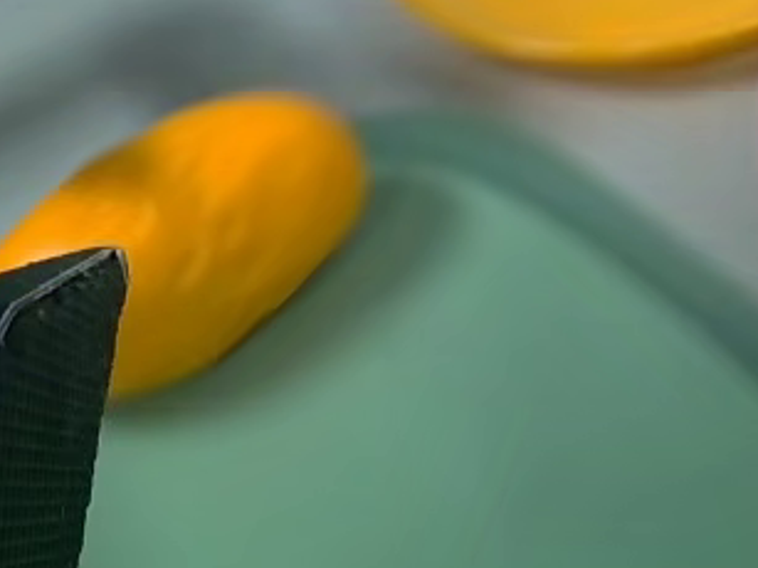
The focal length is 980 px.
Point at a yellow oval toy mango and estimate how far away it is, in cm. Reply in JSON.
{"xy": [223, 203], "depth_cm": 22.9}
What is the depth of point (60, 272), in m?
0.088
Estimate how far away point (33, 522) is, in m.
0.074
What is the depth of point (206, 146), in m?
0.235
